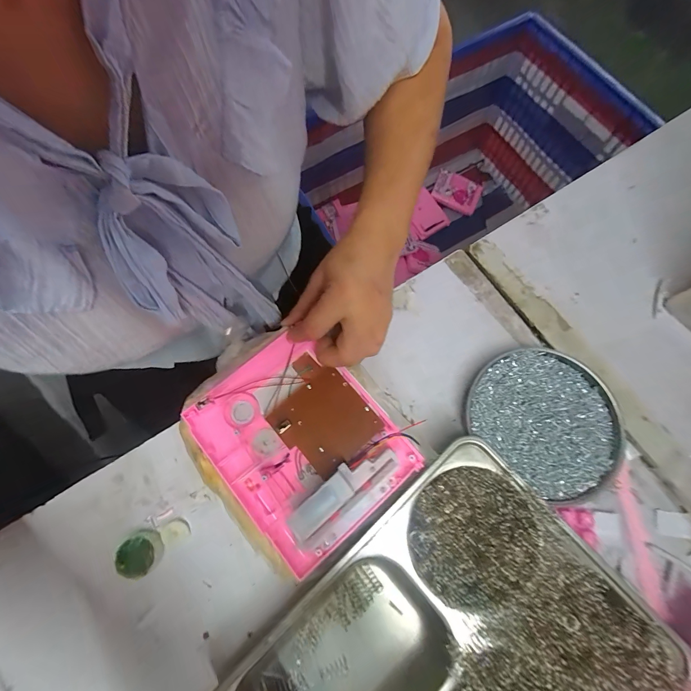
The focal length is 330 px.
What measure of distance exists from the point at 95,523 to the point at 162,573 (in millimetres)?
78

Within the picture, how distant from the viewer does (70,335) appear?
0.711ft

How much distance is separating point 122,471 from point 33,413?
67.5cm

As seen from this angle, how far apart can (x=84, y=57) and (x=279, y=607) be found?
0.38 metres

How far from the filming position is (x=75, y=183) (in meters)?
0.17

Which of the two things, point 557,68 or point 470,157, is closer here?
point 557,68

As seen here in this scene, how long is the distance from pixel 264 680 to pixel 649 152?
2.678 feet

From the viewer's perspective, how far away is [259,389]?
29.7 centimetres

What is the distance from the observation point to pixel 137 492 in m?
0.30

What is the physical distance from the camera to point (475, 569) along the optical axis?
243 millimetres

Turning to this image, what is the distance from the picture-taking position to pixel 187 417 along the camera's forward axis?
278mm

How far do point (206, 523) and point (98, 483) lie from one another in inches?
4.33

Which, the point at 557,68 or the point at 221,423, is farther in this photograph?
the point at 557,68

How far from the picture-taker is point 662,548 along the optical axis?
0.29m

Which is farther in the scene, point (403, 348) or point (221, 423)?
point (403, 348)

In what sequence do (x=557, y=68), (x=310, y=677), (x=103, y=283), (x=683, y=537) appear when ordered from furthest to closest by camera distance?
(x=557, y=68) → (x=683, y=537) → (x=310, y=677) → (x=103, y=283)

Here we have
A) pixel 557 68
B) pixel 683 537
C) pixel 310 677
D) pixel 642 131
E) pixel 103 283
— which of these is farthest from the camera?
pixel 557 68

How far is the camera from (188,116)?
7.33 inches

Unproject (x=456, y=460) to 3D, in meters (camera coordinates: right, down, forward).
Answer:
(0.092, 0.095, 0.272)

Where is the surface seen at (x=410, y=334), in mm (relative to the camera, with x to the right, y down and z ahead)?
(69, -12, 349)

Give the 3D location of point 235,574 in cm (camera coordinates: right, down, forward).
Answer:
(-9.5, 19.9, 28.5)

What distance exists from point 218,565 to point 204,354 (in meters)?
0.20

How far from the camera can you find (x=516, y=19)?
925 mm
